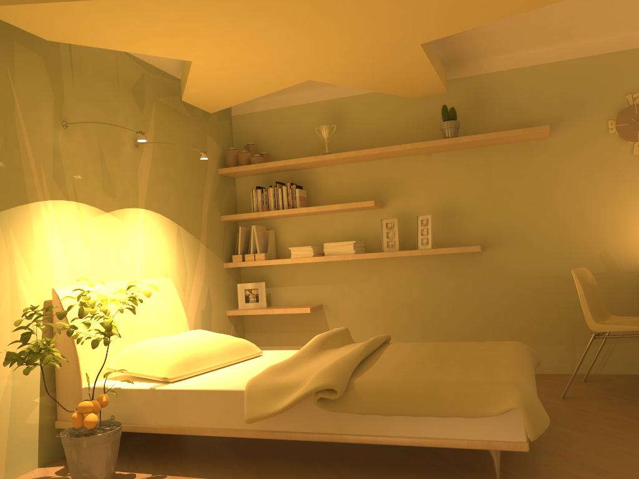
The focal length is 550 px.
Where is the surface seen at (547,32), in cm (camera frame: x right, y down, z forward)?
(156, -142, 378)

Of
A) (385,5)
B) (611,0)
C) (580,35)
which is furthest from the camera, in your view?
(580,35)

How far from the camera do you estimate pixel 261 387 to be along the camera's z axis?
95.4 inches

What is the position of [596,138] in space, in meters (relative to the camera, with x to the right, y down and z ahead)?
(2.00, -0.73, 4.00)

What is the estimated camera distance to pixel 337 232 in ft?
15.2

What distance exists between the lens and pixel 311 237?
4.72 m

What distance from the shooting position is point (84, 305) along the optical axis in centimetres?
256

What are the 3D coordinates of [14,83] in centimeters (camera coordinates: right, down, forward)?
(-154, -79, 280)

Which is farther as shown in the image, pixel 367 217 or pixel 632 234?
pixel 367 217

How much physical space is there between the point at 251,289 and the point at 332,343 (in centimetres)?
159

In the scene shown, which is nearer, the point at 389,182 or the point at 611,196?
the point at 611,196

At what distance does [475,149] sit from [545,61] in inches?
31.6

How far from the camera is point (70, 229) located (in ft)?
10.1

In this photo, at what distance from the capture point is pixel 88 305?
102 inches

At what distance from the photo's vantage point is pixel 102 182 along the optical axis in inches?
132

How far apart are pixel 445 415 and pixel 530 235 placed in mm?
2387

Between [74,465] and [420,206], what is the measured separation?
9.91 ft

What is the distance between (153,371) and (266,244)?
6.90 ft

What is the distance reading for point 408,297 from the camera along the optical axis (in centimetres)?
444

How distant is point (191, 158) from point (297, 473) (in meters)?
2.65

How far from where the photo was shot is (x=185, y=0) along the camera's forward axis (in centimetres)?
251

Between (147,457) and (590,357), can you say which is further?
(590,357)

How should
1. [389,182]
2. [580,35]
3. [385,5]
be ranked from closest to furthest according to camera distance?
1. [385,5]
2. [580,35]
3. [389,182]
